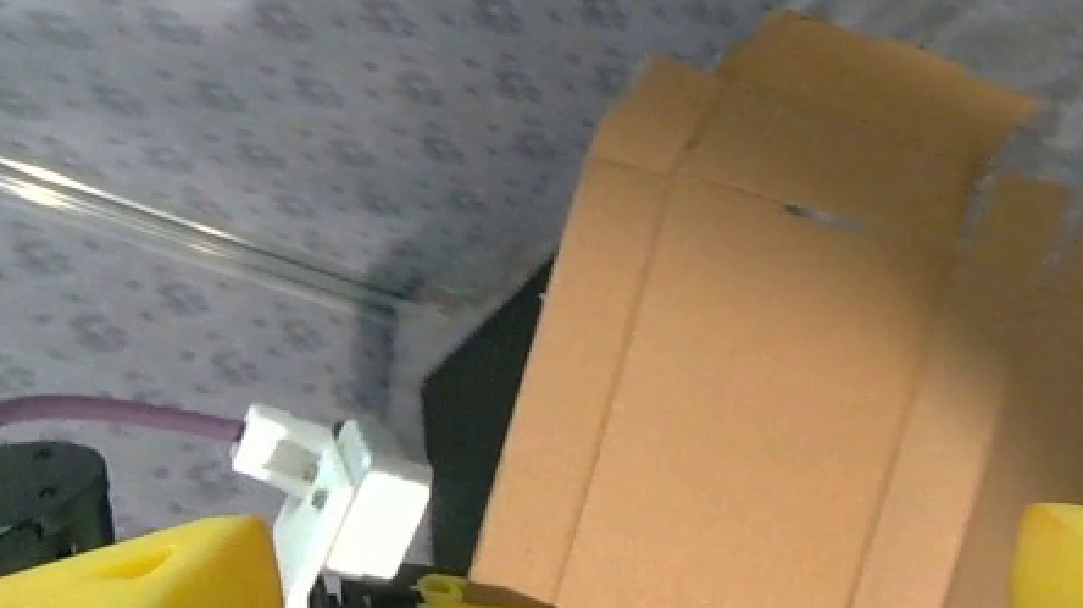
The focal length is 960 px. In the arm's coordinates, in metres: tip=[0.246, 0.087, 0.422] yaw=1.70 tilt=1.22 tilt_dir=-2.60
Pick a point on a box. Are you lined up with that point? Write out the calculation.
Box: at (808, 379)
Where the gripper would land, going straight down: below the image
Offset right in the image: about -0.155 m
Offset up in the image: about 0.135 m
Image right, in the arm's axes = (cos(yaw), sin(yaw)) = (cos(1.70), sin(1.70)) = (-0.129, 0.992)
Image up, in the arm's axes = (-sin(yaw), cos(yaw)) = (-0.992, -0.129)
Move = offset right * image right + offset up * image up = -0.155 * (-0.129, 0.992) + 0.135 * (-0.992, -0.129) = (-0.114, -0.171) m
New position = tip + move = (0.246, 0.087) + (-0.114, -0.171) = (0.132, -0.084) m
Distance to move = sqrt((-0.114)^2 + (-0.171)^2) = 0.206 m
Lined up (within 0.02 m)? 0.206 >= 0.02, so no
